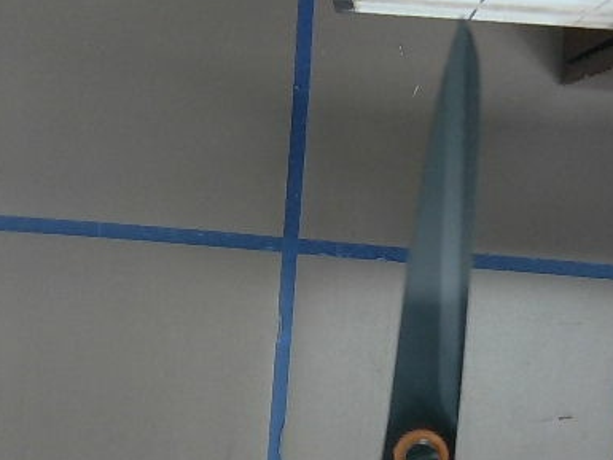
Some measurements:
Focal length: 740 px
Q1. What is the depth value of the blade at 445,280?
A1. 0.139 m

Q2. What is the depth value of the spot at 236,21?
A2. 0.469 m

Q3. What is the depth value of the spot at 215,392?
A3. 0.492 m

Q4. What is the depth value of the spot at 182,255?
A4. 0.484 m

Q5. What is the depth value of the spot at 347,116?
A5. 0.472 m

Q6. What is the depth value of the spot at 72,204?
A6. 0.482 m

